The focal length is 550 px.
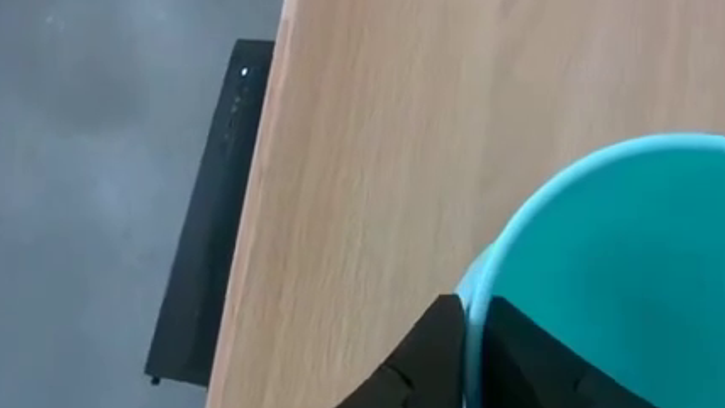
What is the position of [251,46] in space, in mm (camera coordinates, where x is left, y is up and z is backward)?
(240, 348, -1271)

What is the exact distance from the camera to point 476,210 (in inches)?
7.54

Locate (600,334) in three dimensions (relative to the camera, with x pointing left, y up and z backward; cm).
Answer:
(-6.2, -3.4, -13.4)

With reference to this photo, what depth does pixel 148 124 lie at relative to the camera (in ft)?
4.18

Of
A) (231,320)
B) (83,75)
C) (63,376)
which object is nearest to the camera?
(231,320)

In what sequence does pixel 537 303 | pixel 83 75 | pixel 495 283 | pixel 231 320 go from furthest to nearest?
pixel 83 75
pixel 231 320
pixel 537 303
pixel 495 283

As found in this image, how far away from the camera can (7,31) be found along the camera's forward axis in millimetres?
1390

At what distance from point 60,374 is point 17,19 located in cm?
82.7

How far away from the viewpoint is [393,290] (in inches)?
7.47

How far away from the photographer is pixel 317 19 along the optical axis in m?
0.22

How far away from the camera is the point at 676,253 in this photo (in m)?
0.12

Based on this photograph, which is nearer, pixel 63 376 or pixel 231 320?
pixel 231 320

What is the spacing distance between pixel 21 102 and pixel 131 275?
0.49 metres

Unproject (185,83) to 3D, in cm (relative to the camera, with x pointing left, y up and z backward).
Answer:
(38.5, 26.5, -128.1)

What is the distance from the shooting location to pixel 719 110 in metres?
0.18

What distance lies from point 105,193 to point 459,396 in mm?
1313

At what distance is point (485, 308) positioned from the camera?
9.3cm

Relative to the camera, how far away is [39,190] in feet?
4.21

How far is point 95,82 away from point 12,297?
49.7cm

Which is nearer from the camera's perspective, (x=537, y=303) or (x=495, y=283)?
(x=495, y=283)

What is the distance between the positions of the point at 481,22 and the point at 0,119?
1419 millimetres

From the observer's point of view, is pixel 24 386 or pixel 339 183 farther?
pixel 24 386
